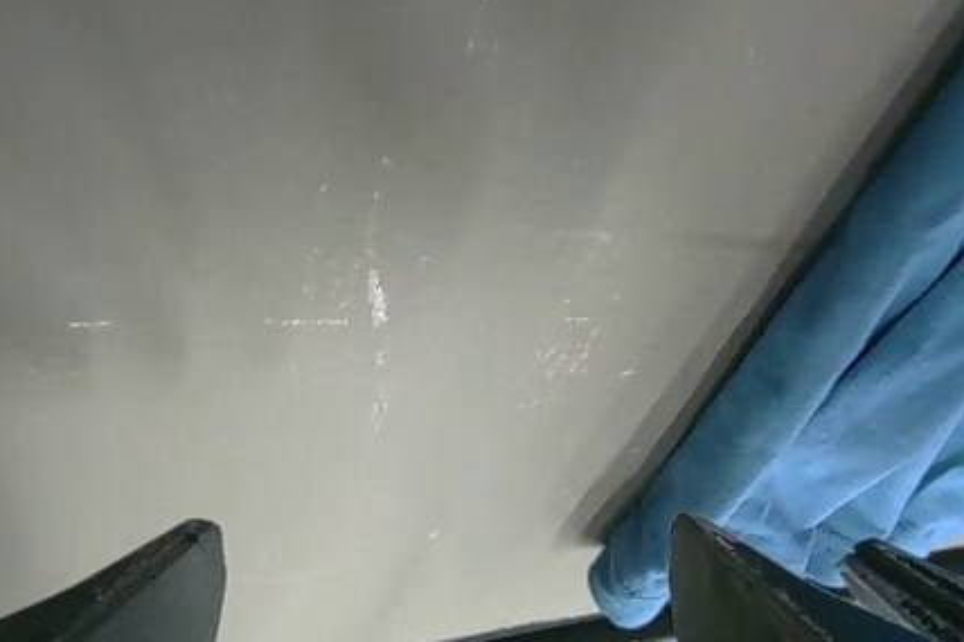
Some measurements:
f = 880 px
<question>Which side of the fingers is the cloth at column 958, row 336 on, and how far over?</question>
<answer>126 mm to the right, approximately.</answer>
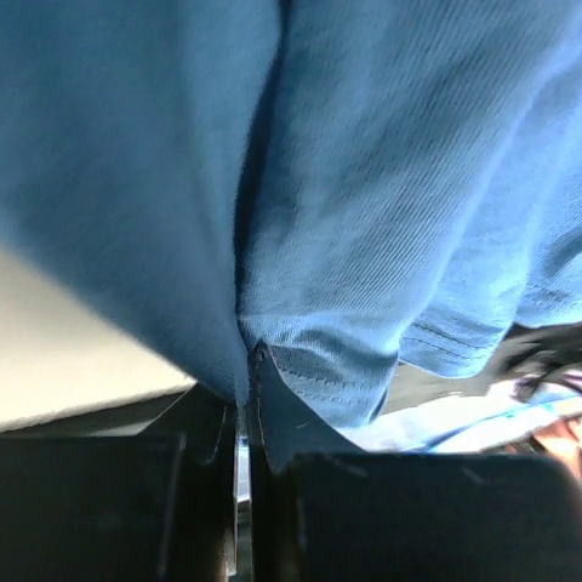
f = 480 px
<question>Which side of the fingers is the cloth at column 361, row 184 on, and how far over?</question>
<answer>27 mm to the right, approximately.</answer>
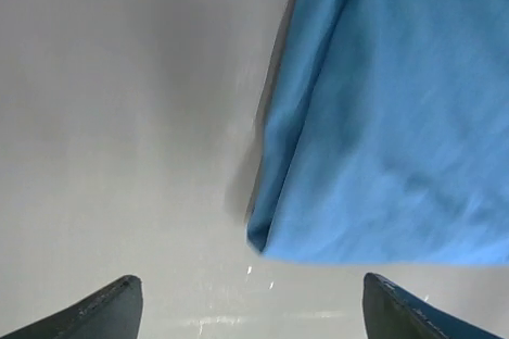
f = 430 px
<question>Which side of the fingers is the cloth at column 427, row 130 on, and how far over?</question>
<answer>73 mm to the right, approximately.</answer>
